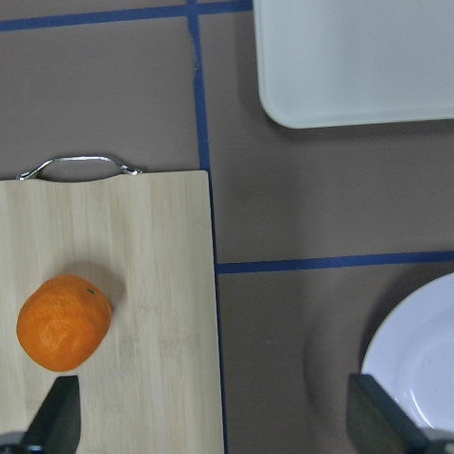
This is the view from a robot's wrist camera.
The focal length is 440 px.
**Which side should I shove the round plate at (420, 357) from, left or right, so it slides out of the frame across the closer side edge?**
left

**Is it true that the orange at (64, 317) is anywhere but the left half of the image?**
no

